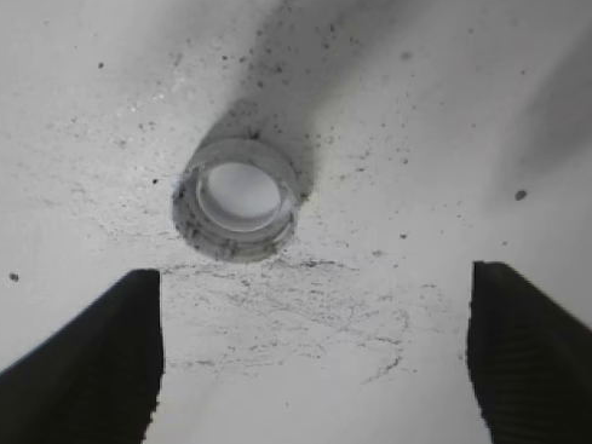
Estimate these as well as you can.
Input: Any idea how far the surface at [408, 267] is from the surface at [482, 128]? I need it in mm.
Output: 43 millimetres
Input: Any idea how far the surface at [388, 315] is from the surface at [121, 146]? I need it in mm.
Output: 83 millimetres
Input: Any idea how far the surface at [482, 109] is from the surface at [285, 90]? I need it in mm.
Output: 43 millimetres
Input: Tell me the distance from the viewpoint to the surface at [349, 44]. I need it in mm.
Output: 123 millimetres
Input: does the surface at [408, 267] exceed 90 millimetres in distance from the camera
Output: yep
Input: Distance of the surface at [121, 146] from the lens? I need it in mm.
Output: 144 millimetres
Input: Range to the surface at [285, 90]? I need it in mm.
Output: 130 millimetres
